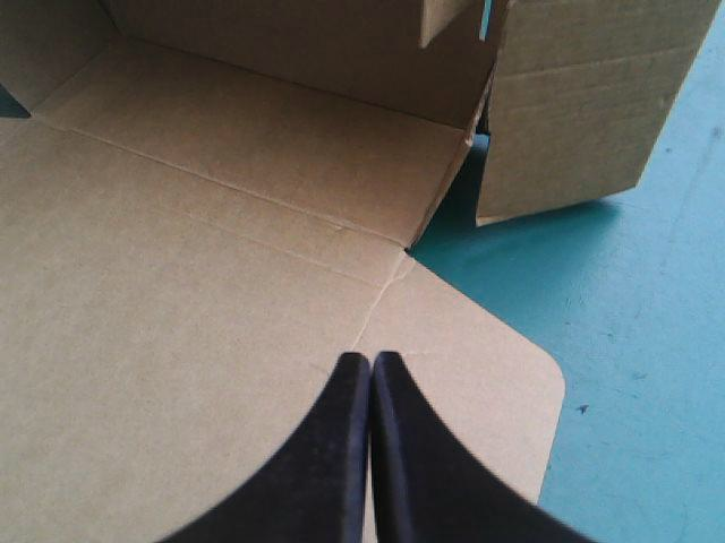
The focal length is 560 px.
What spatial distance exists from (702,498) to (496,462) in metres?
0.087

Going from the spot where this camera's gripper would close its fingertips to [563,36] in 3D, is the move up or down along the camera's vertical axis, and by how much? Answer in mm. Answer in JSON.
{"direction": "up", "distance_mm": 113}

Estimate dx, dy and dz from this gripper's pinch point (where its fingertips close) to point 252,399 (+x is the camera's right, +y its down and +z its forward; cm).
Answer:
(-5.3, 4.1, 14.1)

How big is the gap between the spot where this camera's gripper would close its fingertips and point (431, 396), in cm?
15.0

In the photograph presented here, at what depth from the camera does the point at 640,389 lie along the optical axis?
0.870 feet

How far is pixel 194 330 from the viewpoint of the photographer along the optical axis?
285 mm

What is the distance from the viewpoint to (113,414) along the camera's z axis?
261 millimetres

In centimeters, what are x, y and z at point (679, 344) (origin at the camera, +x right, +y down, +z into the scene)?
(15.6, 4.9, 27.8)

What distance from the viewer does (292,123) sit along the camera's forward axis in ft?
1.212

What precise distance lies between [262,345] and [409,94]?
182 millimetres

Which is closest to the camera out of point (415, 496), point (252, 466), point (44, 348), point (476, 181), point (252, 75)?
point (415, 496)

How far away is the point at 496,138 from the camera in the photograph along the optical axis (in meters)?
0.255

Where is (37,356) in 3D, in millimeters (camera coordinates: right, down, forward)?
(-159, 55, 278)

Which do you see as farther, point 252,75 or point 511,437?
point 252,75

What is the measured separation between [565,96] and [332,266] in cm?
14.3

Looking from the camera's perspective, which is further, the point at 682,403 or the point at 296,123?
the point at 296,123

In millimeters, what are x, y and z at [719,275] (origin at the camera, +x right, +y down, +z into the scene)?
(190, 16, 300)

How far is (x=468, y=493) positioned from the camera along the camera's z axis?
7.0cm

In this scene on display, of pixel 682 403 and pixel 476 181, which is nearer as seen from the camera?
pixel 682 403

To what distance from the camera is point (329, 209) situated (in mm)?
328

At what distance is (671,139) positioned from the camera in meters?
0.356

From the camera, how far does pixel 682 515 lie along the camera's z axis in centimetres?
23.5

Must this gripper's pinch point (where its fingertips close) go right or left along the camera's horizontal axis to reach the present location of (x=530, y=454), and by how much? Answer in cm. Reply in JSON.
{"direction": "right", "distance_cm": 7.3}

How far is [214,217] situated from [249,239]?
0.027 meters

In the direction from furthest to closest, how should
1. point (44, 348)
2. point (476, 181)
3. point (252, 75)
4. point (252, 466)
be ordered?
point (252, 75) → point (476, 181) → point (44, 348) → point (252, 466)

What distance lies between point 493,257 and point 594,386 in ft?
0.270

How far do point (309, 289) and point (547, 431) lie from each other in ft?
0.441
